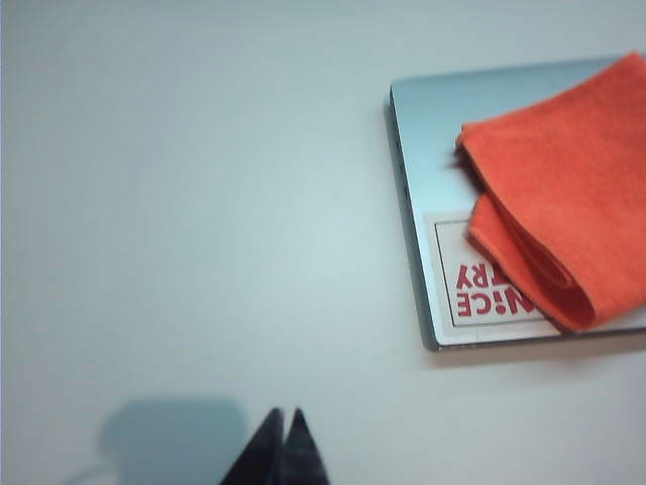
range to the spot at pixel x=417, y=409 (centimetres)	30
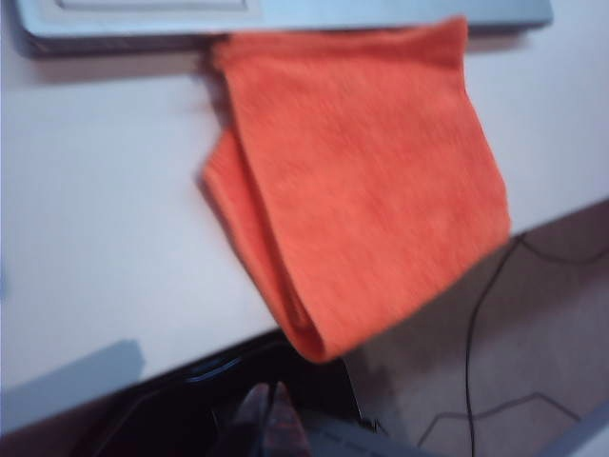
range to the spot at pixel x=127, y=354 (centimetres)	18
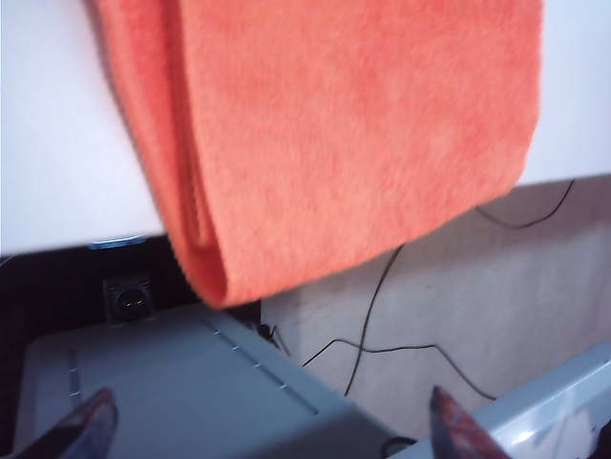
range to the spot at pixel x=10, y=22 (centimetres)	10
